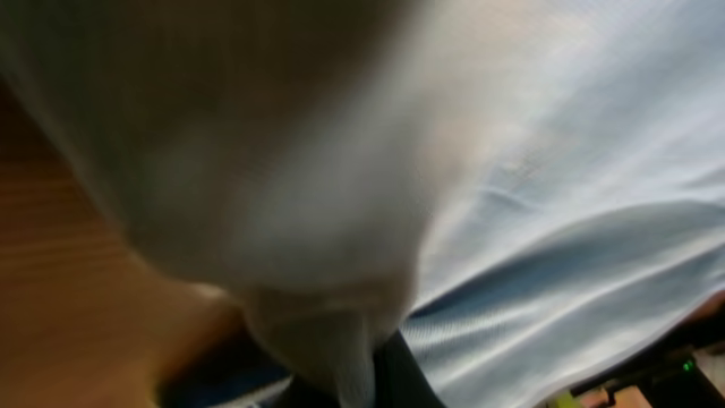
Prompt: Camera-wise, pixel (101, 134) or pixel (127, 329), which is closer?
Response: Pixel (101, 134).

Prompt: farther from camera: pixel (189, 184) or pixel (698, 86)?
Response: Pixel (698, 86).

Prompt: In this picture, how far from the camera is pixel (625, 195) (cm)?
Response: 14 cm.

Prompt: Compute the depth of pixel (126, 251) in camera coordinates. Measure in cm.
Response: 8 cm.

